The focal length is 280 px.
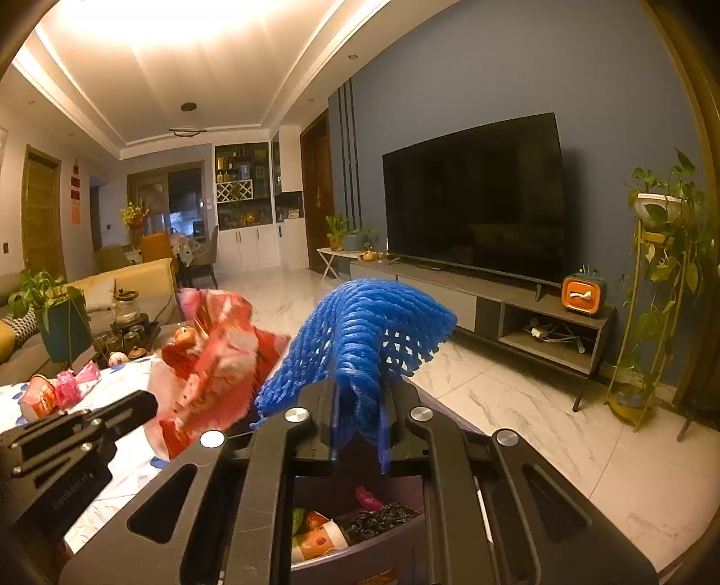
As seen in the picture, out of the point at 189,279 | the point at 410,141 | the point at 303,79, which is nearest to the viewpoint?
the point at 410,141

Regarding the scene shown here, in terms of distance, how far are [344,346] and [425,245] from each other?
6.099 ft

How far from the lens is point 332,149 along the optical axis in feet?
10.17

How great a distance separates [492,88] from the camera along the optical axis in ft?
3.85

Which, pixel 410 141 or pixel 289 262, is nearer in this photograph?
pixel 410 141

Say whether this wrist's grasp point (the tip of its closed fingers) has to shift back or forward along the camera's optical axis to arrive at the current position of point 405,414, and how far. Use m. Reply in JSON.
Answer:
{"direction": "back", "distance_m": 0.049}

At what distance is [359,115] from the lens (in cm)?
243.7

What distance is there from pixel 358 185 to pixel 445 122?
4.305 ft

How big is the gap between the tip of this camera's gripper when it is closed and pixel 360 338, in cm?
3.0

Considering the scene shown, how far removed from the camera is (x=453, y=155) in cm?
145.9

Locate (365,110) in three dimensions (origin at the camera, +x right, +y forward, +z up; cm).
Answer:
(6.5, 232.9, 182.9)

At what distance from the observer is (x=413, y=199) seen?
6.116 ft

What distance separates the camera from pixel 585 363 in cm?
81.4

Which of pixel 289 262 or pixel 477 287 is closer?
pixel 477 287

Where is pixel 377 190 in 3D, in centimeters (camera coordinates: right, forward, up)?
(17.4, 247.2, 98.2)

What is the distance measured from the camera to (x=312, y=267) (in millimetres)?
4220

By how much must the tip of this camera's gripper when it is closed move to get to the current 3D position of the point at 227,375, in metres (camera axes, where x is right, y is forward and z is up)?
(-0.081, 0.022, -0.012)

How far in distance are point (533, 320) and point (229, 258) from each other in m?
4.54

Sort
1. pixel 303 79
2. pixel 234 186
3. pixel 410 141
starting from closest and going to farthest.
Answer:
1. pixel 410 141
2. pixel 303 79
3. pixel 234 186

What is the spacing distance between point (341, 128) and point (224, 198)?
2.54 meters

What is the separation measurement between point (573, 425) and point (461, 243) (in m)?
1.18

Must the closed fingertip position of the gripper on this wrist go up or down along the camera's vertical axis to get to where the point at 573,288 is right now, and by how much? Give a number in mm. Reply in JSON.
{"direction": "up", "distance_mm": 63}

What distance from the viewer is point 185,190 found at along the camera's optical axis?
386.0 centimetres

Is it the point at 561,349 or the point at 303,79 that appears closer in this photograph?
the point at 561,349

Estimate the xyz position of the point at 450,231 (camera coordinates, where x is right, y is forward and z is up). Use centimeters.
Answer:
(56.8, 164.3, 39.8)

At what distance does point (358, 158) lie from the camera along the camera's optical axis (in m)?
2.64

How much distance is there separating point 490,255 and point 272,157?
4.25 metres
